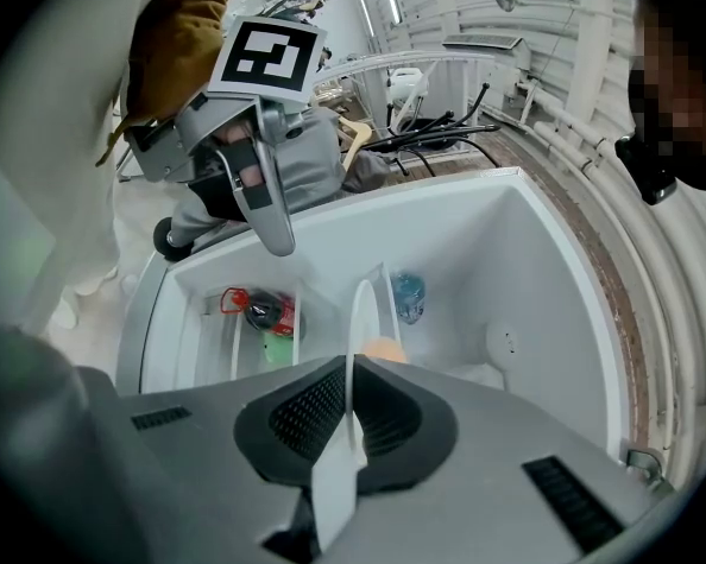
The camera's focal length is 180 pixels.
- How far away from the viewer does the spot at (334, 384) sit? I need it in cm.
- 9.8 cm
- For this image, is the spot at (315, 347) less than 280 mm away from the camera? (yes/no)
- No
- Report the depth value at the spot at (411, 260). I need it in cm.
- 37.4 cm
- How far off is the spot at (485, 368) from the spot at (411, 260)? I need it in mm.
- 278 mm
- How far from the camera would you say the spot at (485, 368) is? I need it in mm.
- 302 mm
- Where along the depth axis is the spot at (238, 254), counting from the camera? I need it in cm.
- 30.9 cm
